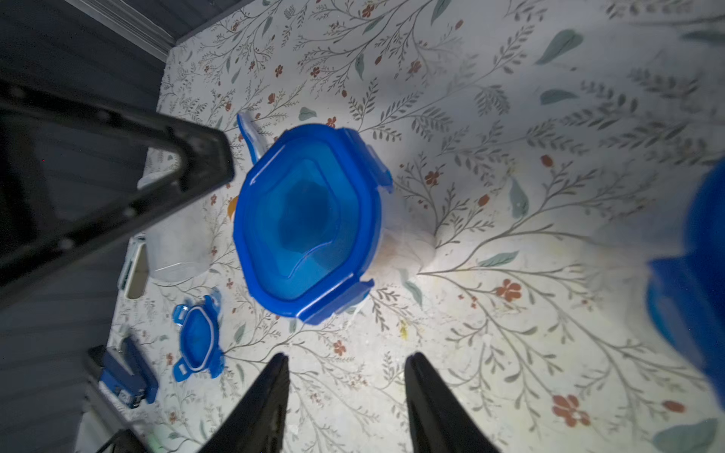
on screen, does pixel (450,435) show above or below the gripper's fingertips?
Below.
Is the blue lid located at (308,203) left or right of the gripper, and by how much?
Left: 2.1 cm.
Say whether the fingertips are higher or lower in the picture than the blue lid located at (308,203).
Lower.
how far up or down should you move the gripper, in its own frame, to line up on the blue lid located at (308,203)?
Up: 4.2 cm.
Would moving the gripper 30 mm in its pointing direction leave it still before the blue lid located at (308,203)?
Yes.
